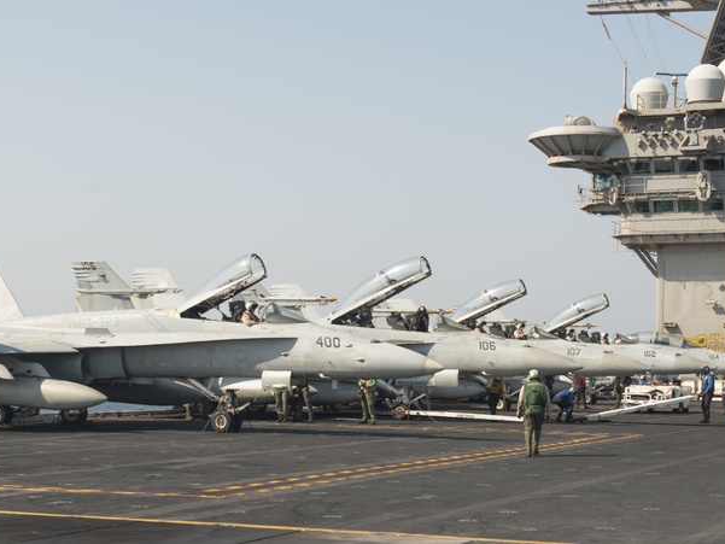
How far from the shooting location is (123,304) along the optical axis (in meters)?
35.9

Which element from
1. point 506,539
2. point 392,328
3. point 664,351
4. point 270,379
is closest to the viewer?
point 506,539

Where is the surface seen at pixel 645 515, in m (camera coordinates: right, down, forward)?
(2.62, 2.25, 11.25)

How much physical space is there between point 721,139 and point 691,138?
4.17 feet

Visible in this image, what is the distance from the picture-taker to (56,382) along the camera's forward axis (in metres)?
23.6

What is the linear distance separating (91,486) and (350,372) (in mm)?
10851

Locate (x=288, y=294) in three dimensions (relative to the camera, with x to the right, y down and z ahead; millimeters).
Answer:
(-3005, 938, 49846)

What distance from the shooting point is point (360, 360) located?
2380 centimetres

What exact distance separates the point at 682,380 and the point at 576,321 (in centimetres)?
987

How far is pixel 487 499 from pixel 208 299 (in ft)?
45.4

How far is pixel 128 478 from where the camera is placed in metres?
14.5

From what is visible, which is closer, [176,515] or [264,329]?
[176,515]

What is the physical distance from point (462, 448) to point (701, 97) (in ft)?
124

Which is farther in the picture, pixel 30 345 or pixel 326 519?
pixel 30 345

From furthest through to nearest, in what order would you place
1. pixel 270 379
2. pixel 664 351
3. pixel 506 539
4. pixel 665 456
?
pixel 664 351, pixel 270 379, pixel 665 456, pixel 506 539

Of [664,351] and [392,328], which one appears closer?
[392,328]

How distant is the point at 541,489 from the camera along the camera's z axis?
44.3 ft

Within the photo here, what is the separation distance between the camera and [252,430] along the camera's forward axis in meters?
24.6

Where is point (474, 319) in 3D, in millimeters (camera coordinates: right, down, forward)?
(3386, 1421, 36779)

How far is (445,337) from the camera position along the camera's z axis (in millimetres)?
29200

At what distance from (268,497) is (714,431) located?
16568 millimetres

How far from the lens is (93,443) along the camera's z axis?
2047 cm

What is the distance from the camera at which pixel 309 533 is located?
10.00 meters
